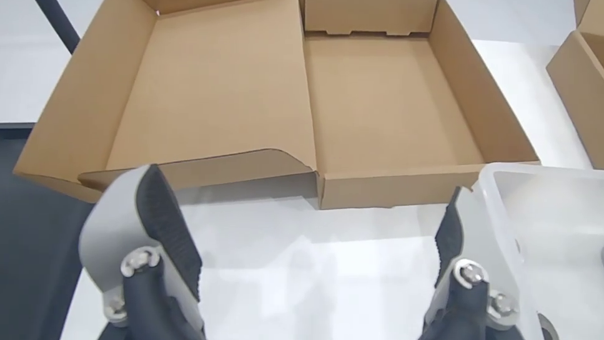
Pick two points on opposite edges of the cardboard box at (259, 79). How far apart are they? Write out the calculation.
Real span ≈ 45.9 cm
Opposite edges: (63, 73), (496, 87)
Span in pixels = √((496 - 63)² + (87 - 73)²) = 433 px
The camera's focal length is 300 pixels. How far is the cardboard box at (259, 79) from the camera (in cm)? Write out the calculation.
Distance = focal length × real span / span in pixels = 300 × 45.9 / 433 = 31.8 cm
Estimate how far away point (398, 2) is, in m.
0.429
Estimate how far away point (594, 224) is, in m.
0.314
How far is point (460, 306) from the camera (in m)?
0.074
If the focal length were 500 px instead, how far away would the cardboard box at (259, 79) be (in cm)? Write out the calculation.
Distance = focal length × real span / span in pixels = 500 × 45.9 / 433 = 53.0 cm
